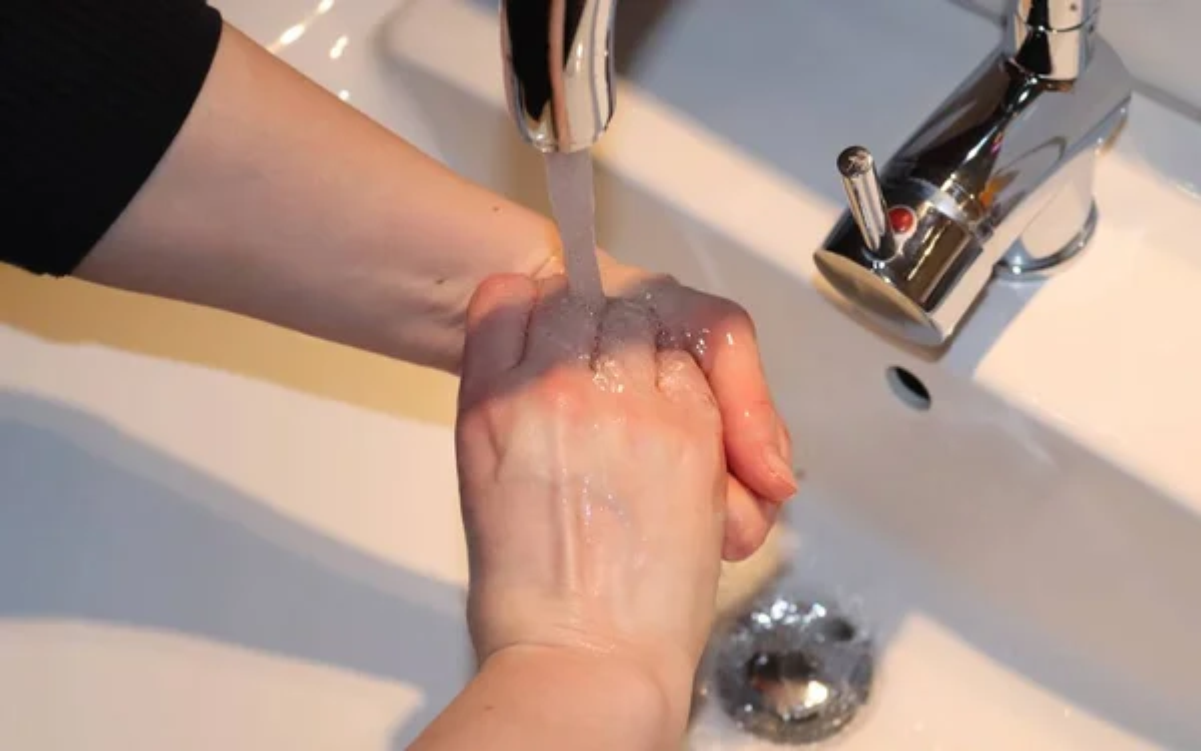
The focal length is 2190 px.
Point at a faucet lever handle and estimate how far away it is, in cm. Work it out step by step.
Location: (867, 201)
Endpoints: (851, 147), (885, 259)
Span in pixels = sqrt((885 - 851)^2 + (259 - 147)^2) = 117 px
Real span ≈ 4.2 cm
Depth = focal length * real span / span in pixels = 2190 * 4.2 / 117 = 78.6 cm
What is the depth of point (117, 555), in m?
0.921
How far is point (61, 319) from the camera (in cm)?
97.2
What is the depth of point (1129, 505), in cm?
84.1
